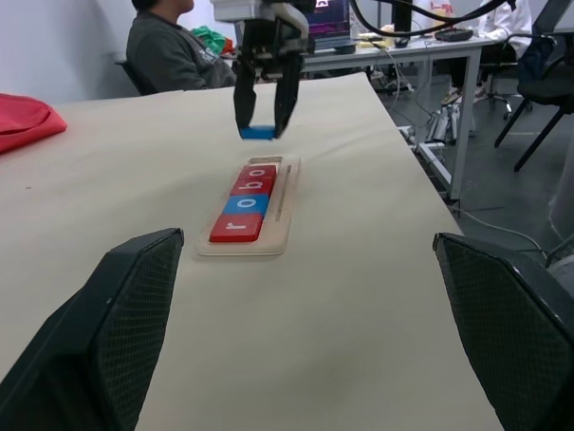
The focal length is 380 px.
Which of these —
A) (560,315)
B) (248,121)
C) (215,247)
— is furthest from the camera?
(248,121)

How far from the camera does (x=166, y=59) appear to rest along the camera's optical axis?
906 millimetres

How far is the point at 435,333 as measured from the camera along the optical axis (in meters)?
0.135

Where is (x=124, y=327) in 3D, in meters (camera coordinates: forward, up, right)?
(0.064, -0.019, -0.028)

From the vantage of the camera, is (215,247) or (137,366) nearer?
(137,366)

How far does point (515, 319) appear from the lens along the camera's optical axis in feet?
0.219

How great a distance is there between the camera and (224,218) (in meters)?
0.247

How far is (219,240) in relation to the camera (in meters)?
0.229

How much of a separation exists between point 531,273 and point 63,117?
2.530 feet

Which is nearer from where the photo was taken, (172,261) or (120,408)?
(120,408)

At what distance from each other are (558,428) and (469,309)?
0.027 metres

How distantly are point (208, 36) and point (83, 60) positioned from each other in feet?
1.953

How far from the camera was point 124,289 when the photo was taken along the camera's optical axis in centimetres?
6.4

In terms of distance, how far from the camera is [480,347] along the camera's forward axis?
7.8cm

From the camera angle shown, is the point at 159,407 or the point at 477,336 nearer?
the point at 477,336

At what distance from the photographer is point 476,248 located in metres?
0.082

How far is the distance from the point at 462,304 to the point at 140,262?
0.236 feet

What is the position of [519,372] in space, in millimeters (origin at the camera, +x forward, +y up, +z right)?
(66, -28, 41)

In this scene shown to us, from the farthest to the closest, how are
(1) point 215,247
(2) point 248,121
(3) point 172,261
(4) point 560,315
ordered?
(2) point 248,121 → (1) point 215,247 → (3) point 172,261 → (4) point 560,315

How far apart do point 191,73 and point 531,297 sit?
978mm

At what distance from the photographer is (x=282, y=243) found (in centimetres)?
22.3

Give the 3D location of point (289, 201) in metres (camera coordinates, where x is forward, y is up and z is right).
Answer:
(0.270, 0.010, 0.002)
